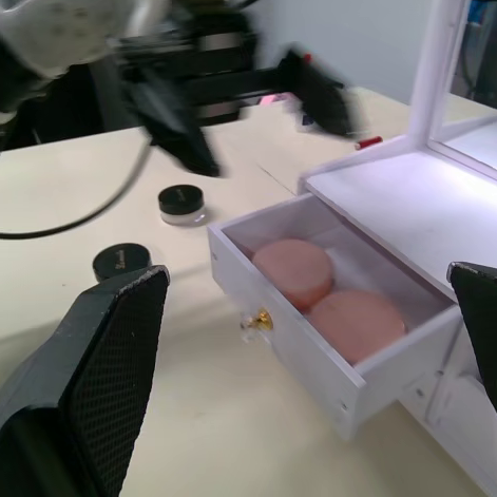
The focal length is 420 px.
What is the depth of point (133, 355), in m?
0.08
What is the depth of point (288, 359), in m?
0.24
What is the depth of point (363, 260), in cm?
29.5
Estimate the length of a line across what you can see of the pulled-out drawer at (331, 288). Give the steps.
True span: about 14.6 cm
Edge pixels: (267, 209), (411, 385)
Span in the image = sqrt((411 - 267)^2 + (385 - 209)^2) = 227 px
